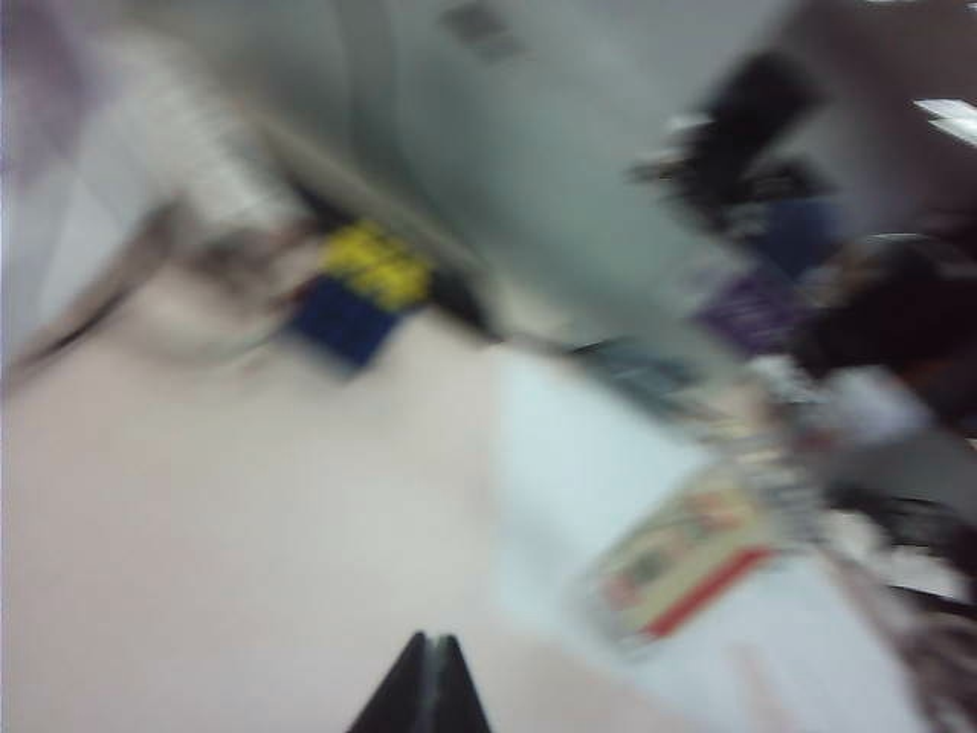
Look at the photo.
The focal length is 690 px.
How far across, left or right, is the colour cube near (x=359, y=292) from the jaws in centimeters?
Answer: Maybe 7.6 cm to the left.
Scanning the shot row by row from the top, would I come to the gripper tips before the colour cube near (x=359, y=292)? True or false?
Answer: False.
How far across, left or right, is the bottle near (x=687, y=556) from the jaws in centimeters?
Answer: Maybe 10.6 cm to the right.
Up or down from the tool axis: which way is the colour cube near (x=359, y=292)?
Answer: Go down.
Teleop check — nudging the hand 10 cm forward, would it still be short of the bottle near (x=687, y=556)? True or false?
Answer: True
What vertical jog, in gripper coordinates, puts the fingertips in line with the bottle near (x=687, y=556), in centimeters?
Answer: Shift 18.8 cm down.
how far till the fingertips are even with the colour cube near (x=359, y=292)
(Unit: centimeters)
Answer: 30.7 cm or so.
